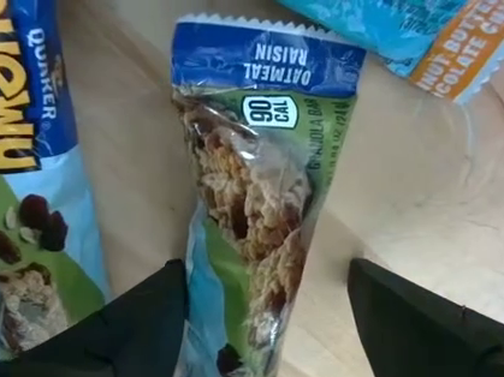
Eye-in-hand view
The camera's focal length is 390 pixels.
Does a leftward nudge carry the Chewy bar at (3, 180) away from the centre or toward the centre of the image?
away from the centre
If the camera pans right, does the Chewy bar at (3, 180) leave the frame earlier or later than whatever is at the centre right now?
earlier
